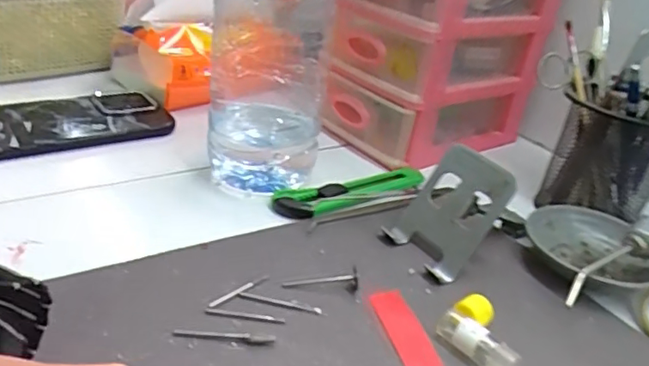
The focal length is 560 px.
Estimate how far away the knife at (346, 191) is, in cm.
43.1
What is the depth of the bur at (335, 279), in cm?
32.8
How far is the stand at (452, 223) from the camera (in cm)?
36.5
